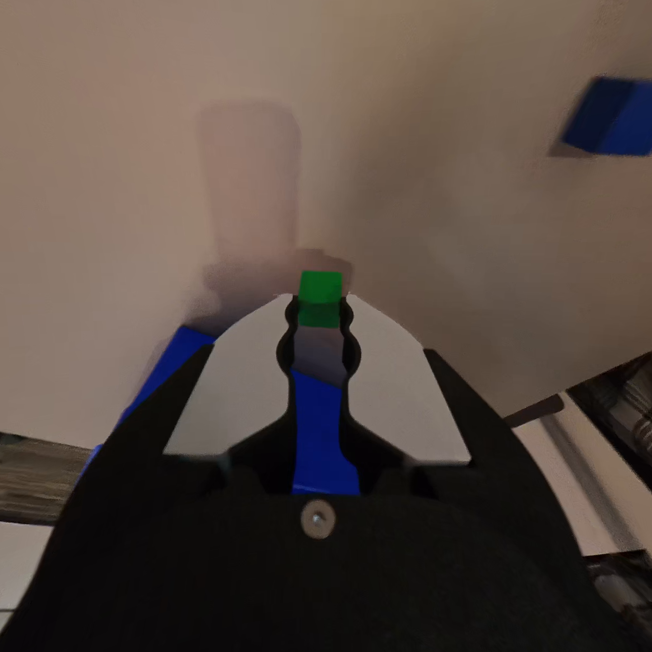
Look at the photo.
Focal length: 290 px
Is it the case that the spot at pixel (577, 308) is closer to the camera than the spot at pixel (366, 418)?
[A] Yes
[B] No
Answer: B
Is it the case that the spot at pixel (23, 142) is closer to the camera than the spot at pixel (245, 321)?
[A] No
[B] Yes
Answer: A
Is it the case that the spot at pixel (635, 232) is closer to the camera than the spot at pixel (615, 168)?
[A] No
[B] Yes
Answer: A
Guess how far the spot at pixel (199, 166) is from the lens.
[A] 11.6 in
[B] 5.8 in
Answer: B
